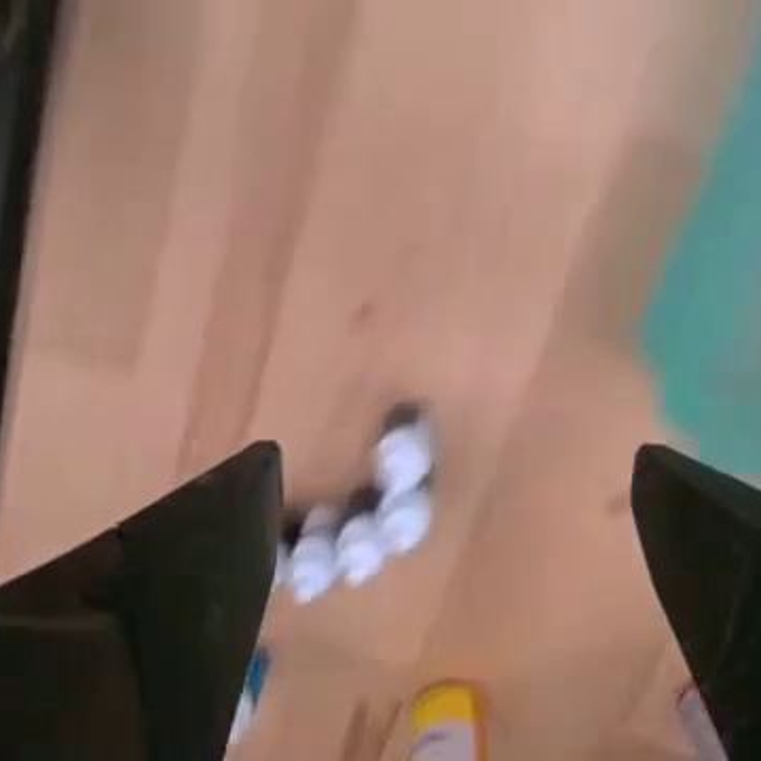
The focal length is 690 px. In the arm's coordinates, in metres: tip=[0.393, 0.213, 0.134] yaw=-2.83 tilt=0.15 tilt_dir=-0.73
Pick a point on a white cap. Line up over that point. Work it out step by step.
White cap: pixel (360, 546)
Where the gripper would land: (452, 344)
Error right in the image ~ -0.029 m
Error up in the image ~ -0.064 m
Image right, in the arm's axes = (cos(yaw), sin(yaw)) = (cos(-2.83), sin(-2.83)) = (-0.952, -0.307)
Image up, in the arm's axes = (-sin(yaw), cos(yaw)) = (0.307, -0.952)
Move = error right * image right + error up * image up = -0.029 * (-0.952, -0.307) + (-0.064) * (0.307, -0.952) = (0.008, 0.070) m
Target = tip + move = (0.393, 0.213) + (0.008, 0.070) = (0.401, 0.283) m
Distance to move = sqrt(0.008**2 + 0.070**2) = 0.070 m
Lined up before moving (within 0.02 m)? 0.070 >= 0.02, so no
